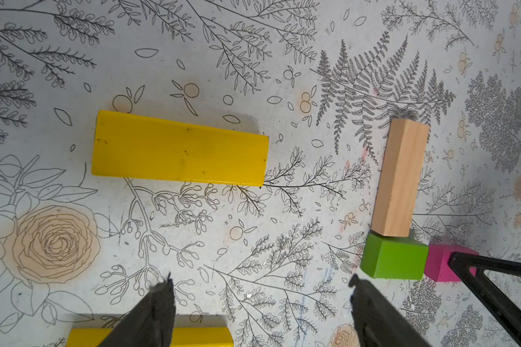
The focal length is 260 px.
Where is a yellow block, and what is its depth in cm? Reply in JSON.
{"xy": [143, 147], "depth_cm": 12.8}
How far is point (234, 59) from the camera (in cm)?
15.6
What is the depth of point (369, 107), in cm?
20.1
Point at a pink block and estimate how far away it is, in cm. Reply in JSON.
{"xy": [440, 272], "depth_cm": 23.4}
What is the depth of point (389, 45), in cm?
20.3
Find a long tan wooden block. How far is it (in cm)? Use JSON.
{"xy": [399, 172], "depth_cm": 20.1}
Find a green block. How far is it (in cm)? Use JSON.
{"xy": [394, 256], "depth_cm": 20.7}
